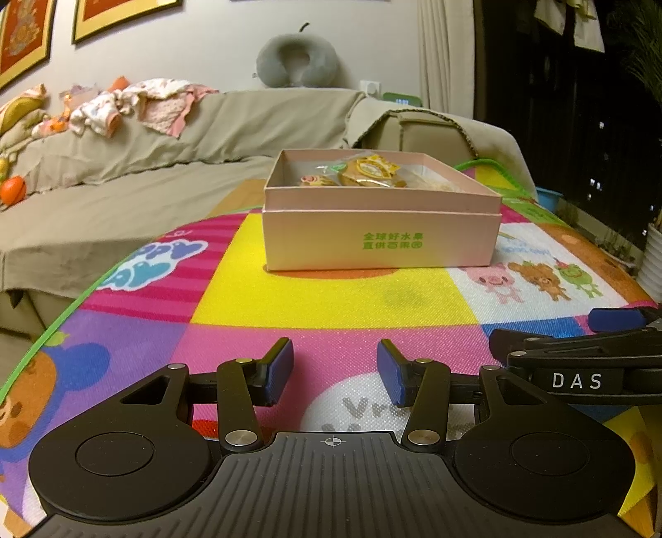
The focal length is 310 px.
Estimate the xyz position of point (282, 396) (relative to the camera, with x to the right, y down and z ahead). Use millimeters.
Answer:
(-25, 61, 144)

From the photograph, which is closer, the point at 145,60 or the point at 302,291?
the point at 302,291

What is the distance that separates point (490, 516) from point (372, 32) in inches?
58.12

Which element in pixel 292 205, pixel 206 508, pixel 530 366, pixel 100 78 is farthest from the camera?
pixel 100 78

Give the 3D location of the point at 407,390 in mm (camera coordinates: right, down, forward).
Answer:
(26, 40, 99)

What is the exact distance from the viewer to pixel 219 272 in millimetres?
240

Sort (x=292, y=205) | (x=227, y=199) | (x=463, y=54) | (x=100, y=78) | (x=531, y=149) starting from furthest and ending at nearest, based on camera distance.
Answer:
(x=531, y=149)
(x=100, y=78)
(x=463, y=54)
(x=227, y=199)
(x=292, y=205)

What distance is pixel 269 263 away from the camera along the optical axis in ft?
0.792

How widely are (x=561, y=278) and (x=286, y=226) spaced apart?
267mm

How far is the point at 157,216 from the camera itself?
1.967 feet

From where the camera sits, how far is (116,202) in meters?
0.658

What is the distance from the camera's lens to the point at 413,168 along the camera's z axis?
15.89 inches

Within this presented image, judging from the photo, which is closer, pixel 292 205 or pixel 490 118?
pixel 292 205

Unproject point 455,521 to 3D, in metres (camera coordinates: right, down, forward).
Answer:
(0.021, 0.043, 0.037)

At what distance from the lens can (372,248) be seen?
243 mm

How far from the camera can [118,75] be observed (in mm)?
995

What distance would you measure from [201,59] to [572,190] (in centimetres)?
274.0

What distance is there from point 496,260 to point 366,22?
129.6cm

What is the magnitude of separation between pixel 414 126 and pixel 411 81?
0.906 meters

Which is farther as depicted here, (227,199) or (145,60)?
(145,60)

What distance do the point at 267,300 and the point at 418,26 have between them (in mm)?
1293

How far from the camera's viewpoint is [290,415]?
135 mm

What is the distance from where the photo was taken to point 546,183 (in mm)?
2203
